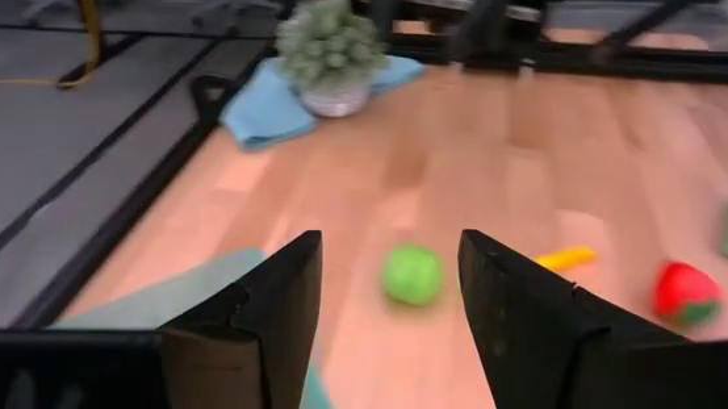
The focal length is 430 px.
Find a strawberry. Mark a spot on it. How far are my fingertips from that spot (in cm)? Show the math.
Where the fingertips would meet: at (394, 251), depth ~ 11.0 cm
Strawberry: at (687, 292), depth ~ 31.6 cm
Ahead = object depth - fingertip depth = 31.6 - 11.0 = 20.6 cm
Right of the fingertips ~ 24.0 cm
Down from the fingertips ~ 6.8 cm
Straight-line distance = sqrt(ahead**2 + right**2 + down**2) = sqrt(20.6**2 + 24.0**2 + 6.8**2) = 32.4 cm
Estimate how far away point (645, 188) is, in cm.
45.3
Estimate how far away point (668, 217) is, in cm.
42.0
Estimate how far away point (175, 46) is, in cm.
281.5
